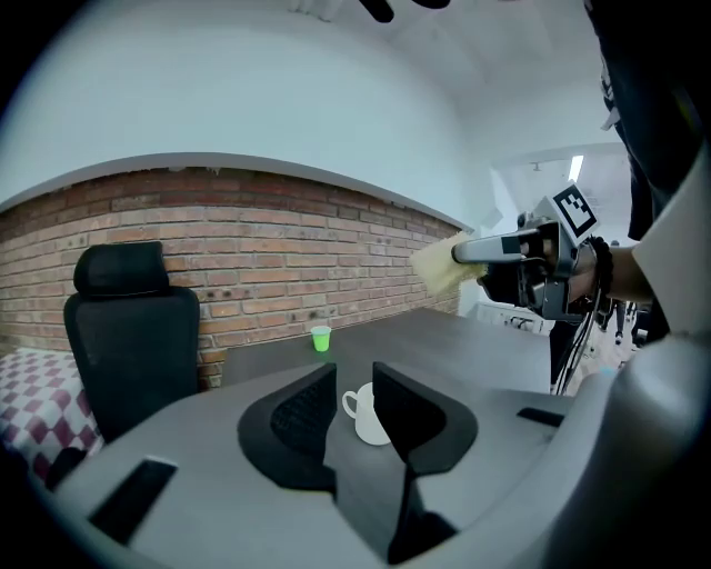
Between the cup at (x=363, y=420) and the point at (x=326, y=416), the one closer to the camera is the point at (x=326, y=416).
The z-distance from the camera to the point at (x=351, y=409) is 341 mm.
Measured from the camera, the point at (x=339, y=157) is 616 mm away.
